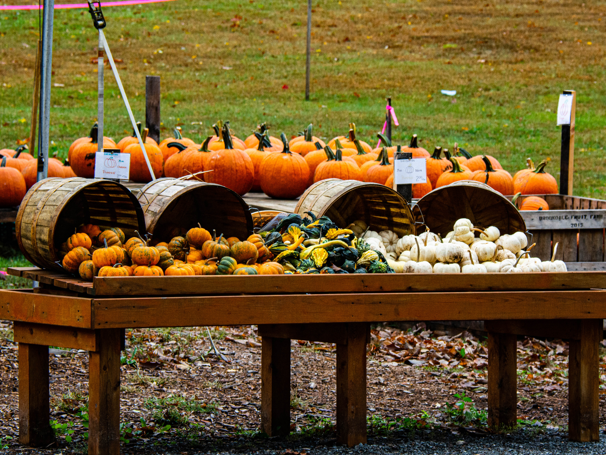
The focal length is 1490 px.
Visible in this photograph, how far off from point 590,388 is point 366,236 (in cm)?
179

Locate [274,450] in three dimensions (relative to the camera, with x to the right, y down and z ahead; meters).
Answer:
(-0.15, 1.18, 7.87)

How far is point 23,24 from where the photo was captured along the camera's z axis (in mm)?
52258

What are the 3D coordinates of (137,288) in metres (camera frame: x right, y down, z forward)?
(-0.76, 0.28, 6.82)

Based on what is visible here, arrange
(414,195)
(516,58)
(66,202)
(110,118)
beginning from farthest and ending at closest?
(516,58), (110,118), (414,195), (66,202)

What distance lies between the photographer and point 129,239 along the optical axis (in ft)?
26.7

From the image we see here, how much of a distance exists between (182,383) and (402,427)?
7.07 feet

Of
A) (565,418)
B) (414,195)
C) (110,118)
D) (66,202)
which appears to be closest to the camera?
(66,202)

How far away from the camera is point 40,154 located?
10658 mm

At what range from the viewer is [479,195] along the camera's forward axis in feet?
31.7

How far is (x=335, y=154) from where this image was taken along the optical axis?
14867mm

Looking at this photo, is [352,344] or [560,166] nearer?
[352,344]

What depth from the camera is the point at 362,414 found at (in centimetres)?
780

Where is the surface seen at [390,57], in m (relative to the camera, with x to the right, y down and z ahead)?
(2.75, -5.33, 46.62)

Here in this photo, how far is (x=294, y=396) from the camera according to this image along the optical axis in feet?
33.3

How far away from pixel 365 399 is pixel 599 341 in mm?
1407

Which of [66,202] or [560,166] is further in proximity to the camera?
[560,166]

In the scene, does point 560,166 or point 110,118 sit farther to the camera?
point 110,118

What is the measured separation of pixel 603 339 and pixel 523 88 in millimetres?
29004

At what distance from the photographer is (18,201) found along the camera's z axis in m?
16.4

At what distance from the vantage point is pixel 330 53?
47937 millimetres

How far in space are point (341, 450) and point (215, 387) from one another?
2.75 m

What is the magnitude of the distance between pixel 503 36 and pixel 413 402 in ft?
134
